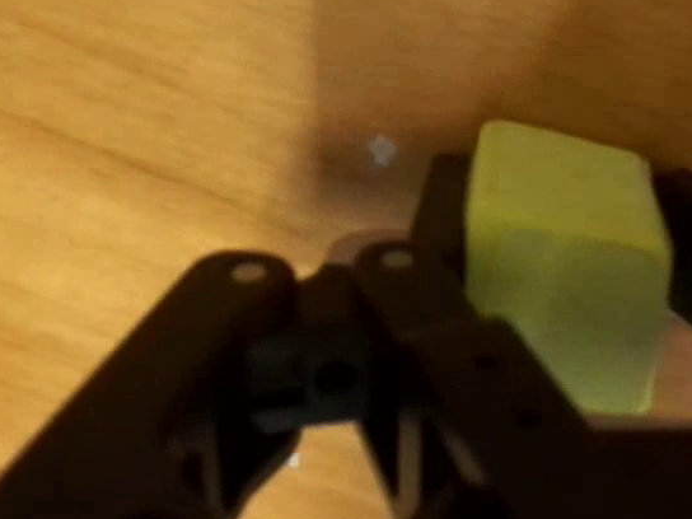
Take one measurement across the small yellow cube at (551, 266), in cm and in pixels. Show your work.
Physical size ~ 3.0 cm
Edges: (463, 248), (668, 291)
Apparent size = sqrt((668 - 463)**2 + (291 - 248)**2) = 209 px
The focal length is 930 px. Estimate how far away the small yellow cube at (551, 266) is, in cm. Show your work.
Depth = focal length * physical size / apparent size = 930 * 3.0 / 209 = 13.3 cm
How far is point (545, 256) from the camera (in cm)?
13.2
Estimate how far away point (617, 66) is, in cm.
15.8
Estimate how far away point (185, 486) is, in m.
0.089
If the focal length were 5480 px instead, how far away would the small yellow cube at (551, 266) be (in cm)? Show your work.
Depth = focal length * physical size / apparent size = 5480 * 3.0 / 209 = 78.7 cm
